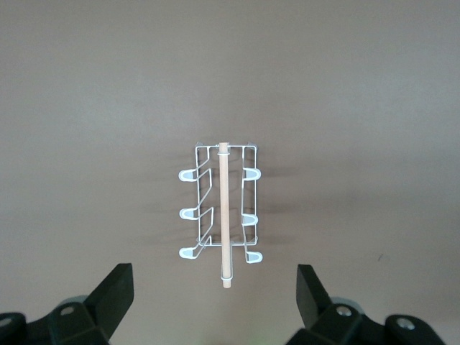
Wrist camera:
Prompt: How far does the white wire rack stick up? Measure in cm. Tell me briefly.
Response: Its top is 17.5 cm up.

